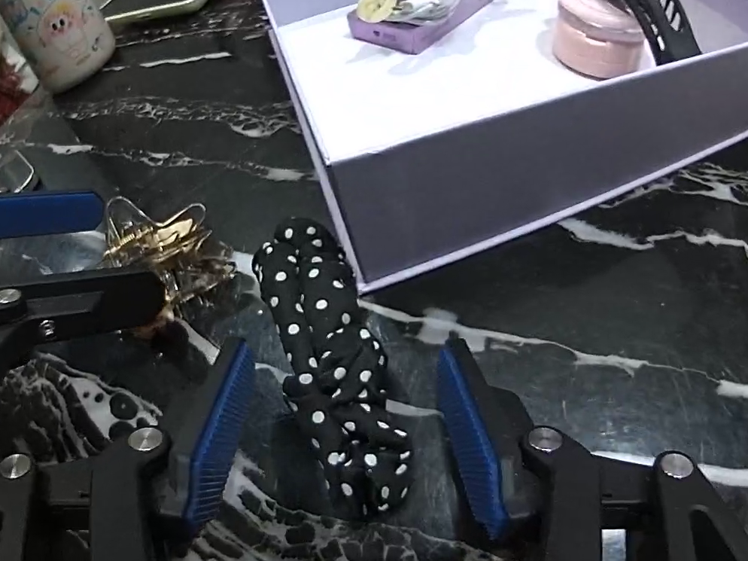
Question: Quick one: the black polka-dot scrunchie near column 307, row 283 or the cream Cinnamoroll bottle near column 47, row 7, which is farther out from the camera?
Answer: the cream Cinnamoroll bottle

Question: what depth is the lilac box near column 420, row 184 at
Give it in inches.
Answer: 5.0 inches

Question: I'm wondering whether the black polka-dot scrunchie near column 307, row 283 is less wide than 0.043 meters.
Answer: yep

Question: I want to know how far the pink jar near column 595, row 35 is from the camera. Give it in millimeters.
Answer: 184 millimeters

